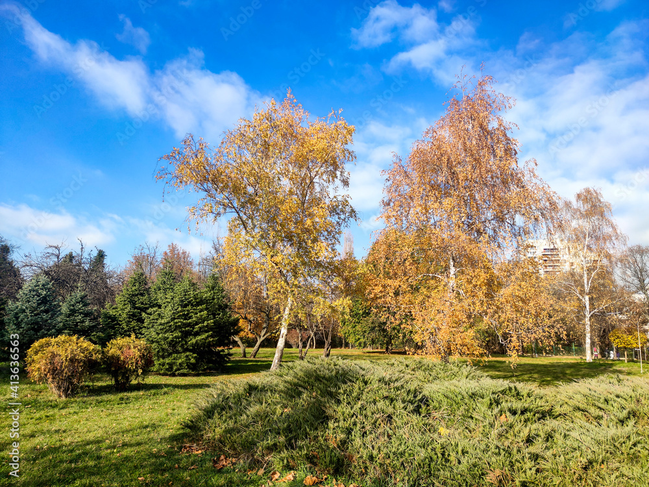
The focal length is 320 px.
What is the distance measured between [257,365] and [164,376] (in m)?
5.70

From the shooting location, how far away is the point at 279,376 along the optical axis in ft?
20.7

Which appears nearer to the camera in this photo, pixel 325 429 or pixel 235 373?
pixel 325 429

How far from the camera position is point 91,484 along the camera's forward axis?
12.7ft

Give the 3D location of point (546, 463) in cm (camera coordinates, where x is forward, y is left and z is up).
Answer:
(325, -223, -221)

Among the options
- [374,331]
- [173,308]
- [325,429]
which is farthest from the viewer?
[374,331]

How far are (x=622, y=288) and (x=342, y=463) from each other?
37.5 m

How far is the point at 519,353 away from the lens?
1012cm

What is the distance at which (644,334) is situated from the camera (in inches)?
1276

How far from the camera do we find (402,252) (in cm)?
1129

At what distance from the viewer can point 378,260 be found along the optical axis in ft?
39.5

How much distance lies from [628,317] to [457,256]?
1372 inches

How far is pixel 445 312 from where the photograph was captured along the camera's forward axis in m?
9.80

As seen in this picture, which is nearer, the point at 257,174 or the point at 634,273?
the point at 257,174

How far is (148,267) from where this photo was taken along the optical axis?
39.9m

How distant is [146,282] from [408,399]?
19.9 m

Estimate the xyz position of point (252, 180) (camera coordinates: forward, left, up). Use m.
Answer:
(12.30, 2.75, 2.40)

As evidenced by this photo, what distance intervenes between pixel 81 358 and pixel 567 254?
2901 cm

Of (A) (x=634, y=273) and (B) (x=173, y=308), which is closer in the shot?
(B) (x=173, y=308)

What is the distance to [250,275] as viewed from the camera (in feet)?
43.9

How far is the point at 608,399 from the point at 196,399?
258 inches

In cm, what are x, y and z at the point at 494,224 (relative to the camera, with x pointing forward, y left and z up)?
(1118, -587, 66)

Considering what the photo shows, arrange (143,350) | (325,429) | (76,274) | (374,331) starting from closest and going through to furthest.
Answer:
(325,429), (143,350), (76,274), (374,331)
